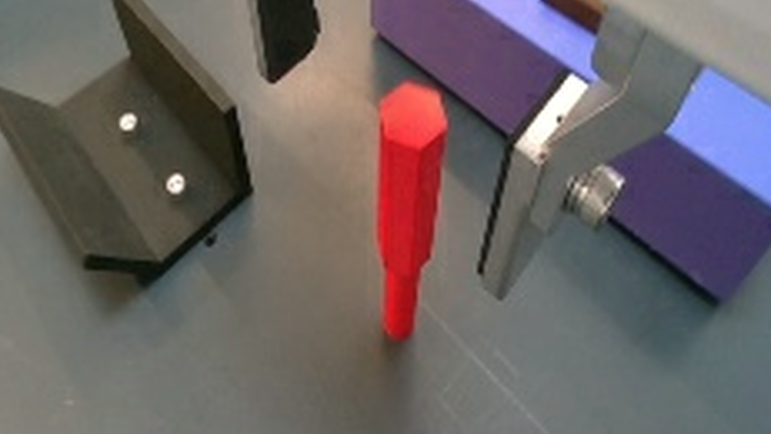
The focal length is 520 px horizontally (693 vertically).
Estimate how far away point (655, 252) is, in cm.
26.0
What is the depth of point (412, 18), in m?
0.306
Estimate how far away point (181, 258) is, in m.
0.267
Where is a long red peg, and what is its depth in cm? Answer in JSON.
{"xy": [412, 121], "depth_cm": 16.5}
